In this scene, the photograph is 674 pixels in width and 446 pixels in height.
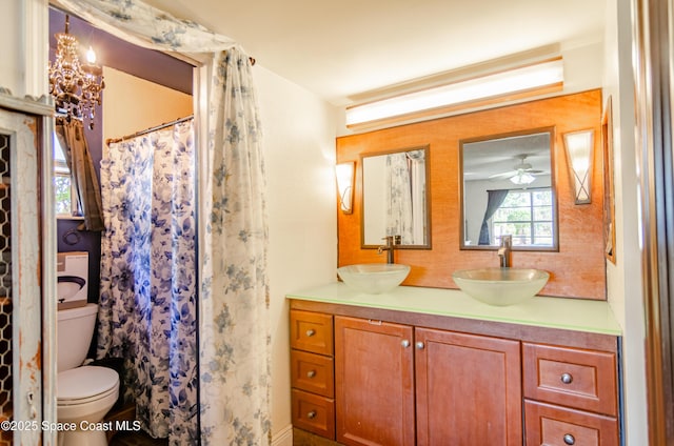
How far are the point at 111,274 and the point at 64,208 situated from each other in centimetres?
53

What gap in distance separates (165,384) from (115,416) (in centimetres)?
47

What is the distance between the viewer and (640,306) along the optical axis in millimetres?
1169

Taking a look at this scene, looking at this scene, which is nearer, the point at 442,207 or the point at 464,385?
the point at 464,385

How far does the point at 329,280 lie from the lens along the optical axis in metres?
2.51

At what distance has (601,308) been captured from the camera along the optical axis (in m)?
1.63

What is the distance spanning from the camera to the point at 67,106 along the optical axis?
6.47ft

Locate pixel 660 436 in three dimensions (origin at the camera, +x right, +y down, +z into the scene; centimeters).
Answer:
(61, 40, 65)

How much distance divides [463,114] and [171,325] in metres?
2.21

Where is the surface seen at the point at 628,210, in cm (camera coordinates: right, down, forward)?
(99, -4, 117)

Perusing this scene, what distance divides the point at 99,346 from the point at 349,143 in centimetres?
226

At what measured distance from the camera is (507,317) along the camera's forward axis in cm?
150

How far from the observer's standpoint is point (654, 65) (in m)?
0.63

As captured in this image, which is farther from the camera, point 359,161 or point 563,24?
point 359,161

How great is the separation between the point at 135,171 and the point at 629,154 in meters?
2.64

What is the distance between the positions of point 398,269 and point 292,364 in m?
0.89

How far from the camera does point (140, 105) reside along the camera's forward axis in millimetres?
2725

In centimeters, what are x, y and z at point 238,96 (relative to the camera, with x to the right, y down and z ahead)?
(-48, -62, 167)

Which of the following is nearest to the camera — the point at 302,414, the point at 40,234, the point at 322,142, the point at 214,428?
the point at 40,234

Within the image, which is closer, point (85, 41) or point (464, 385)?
point (464, 385)

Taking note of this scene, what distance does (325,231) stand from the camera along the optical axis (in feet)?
8.25

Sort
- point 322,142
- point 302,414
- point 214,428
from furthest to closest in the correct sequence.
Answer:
point 322,142, point 302,414, point 214,428

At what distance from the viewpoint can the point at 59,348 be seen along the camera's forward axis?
83.0 inches
